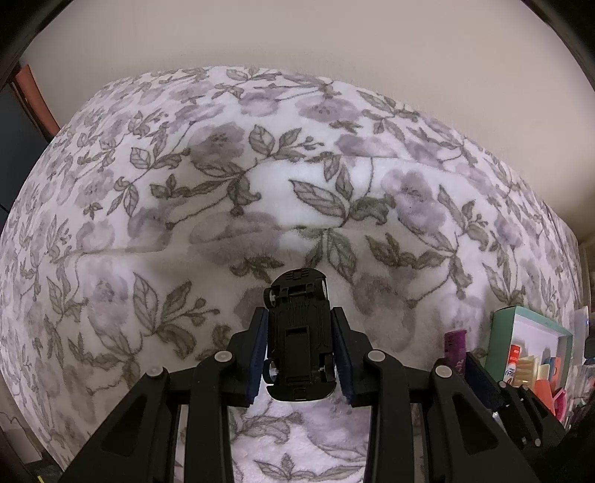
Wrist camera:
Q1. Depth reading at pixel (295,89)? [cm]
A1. From the lens, pixel (295,89) is about 25.2 centimetres away.

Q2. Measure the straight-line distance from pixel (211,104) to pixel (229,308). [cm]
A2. From pixel (211,104) to pixel (229,308) it is 25.7 centimetres.

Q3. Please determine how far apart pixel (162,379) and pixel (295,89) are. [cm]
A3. distance from pixel (162,379) to pixel (295,89) is roughly 33.2 centimetres

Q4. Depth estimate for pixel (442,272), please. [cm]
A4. Judging by eye, pixel (442,272) is 17.5 centimetres from the camera.

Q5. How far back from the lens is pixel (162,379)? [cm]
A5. The depth of pixel (162,379) is 6.3 centimetres.

